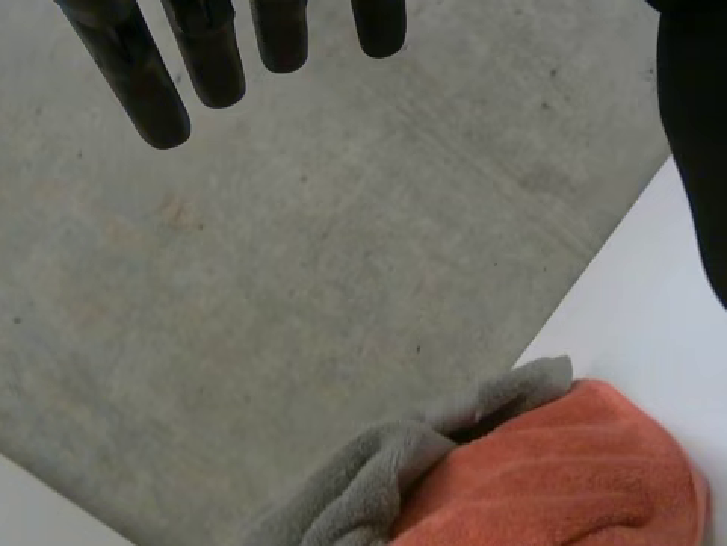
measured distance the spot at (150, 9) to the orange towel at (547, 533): 630 mm
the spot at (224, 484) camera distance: 668 mm
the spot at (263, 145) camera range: 658 mm
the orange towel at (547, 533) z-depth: 289 mm
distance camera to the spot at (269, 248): 661 mm
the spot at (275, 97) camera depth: 657 mm
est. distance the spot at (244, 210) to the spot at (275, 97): 129 mm
